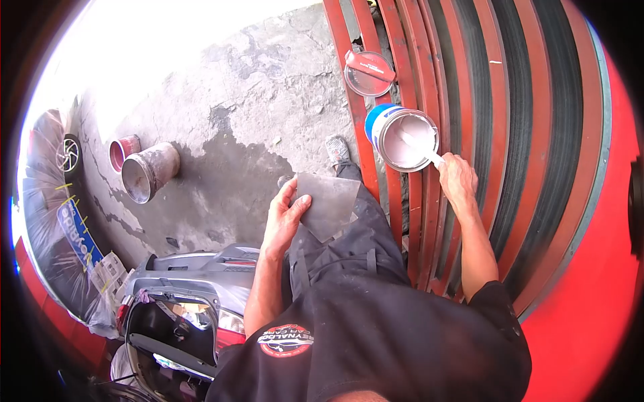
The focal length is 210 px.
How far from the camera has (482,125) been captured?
1.897ft

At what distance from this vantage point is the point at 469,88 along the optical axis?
438mm

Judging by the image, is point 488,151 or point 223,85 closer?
point 488,151

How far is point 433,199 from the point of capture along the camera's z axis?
2.663ft

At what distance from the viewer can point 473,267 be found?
1.106 ft

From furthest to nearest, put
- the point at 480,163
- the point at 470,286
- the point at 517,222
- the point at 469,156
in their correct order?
the point at 480,163 > the point at 469,156 > the point at 517,222 > the point at 470,286

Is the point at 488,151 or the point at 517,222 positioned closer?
the point at 517,222

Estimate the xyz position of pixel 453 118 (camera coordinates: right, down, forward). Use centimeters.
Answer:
(54.2, -40.8, 76.0)

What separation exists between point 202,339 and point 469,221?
1909 mm

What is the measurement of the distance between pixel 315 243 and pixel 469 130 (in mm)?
660

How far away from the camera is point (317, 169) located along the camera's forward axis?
124.2 centimetres

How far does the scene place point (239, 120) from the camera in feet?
3.38

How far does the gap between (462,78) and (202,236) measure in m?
1.93

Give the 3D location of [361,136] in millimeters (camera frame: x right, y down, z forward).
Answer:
(92, -242, 657)

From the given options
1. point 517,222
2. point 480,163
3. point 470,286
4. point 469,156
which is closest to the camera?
point 470,286

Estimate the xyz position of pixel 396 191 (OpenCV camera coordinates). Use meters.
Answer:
(0.243, -0.068, 0.774)

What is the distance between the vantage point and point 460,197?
0.36 metres

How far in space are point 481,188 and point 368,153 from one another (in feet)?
1.68

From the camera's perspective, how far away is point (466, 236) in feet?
1.17

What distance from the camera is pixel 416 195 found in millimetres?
799

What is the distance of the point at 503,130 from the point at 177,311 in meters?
2.10

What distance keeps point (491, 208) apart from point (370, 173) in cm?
44.6

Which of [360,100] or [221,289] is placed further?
[221,289]
